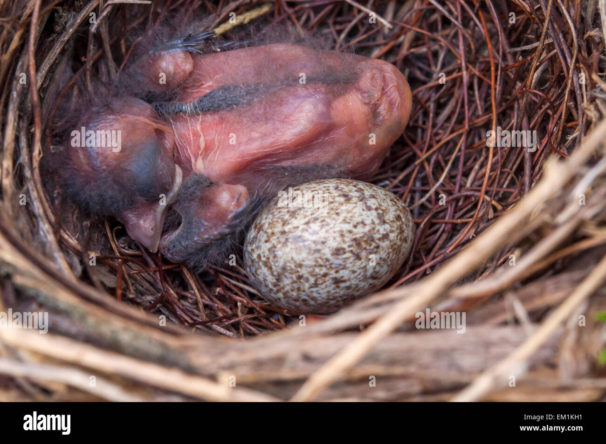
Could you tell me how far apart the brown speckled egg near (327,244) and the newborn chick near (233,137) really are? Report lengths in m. 0.019 meters.
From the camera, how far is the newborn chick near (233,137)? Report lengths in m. 0.087 meters.
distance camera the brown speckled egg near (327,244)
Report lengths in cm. 8.0 centimeters.
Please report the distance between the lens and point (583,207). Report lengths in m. 0.063 meters.
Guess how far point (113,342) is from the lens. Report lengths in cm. 6.4 centimeters.
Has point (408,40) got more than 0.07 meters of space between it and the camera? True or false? True.
